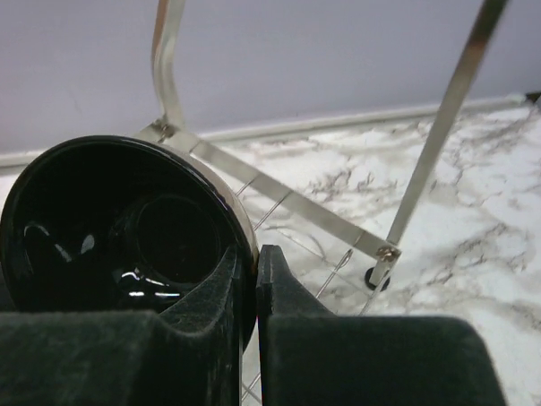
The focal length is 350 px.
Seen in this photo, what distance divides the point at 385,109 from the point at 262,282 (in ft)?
1.554

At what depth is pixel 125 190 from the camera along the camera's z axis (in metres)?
0.165

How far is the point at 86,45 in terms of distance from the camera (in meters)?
0.379

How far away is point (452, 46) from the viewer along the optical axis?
1.512ft

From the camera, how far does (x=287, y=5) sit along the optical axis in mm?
386

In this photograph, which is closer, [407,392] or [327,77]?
[407,392]

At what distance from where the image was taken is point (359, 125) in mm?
490

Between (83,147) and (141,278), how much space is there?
7.5 cm

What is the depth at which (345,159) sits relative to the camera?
44.8cm

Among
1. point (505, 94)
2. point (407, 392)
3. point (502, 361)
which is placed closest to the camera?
point (407, 392)

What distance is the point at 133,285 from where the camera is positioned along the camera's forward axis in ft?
0.580

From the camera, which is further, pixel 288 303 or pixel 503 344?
pixel 503 344

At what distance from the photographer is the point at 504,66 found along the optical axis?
502 mm

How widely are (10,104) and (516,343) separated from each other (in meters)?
0.585

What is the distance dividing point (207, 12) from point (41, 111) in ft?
0.776

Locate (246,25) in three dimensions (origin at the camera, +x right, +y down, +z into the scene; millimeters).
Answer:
(-27, -198, 394)

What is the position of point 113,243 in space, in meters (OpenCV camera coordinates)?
(-0.079, 0.020, 0.175)

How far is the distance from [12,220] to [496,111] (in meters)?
0.587

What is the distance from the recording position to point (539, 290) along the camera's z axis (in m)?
0.333

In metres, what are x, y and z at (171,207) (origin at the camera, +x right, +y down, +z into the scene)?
(-0.048, 0.002, 0.171)

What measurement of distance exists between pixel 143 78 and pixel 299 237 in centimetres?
26.2

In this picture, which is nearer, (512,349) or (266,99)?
(512,349)

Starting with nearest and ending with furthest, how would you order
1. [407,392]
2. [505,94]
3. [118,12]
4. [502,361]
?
[407,392]
[502,361]
[118,12]
[505,94]
